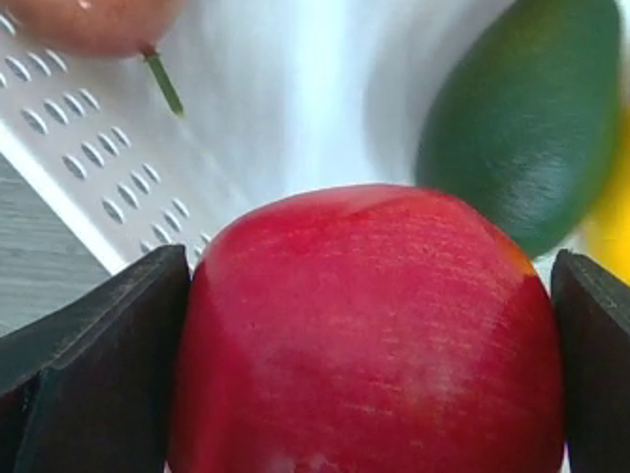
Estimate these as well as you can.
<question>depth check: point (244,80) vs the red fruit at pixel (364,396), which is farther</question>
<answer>point (244,80)</answer>
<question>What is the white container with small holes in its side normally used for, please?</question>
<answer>Holding and storing things</answer>
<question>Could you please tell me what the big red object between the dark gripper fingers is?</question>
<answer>A red fruit</answer>
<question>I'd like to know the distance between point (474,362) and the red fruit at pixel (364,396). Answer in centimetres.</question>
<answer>1.8 centimetres</answer>
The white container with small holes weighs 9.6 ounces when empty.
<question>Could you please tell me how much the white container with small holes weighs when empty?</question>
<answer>9.6 ounces</answer>
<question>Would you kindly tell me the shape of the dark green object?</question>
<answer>Oval, like an egg</answer>
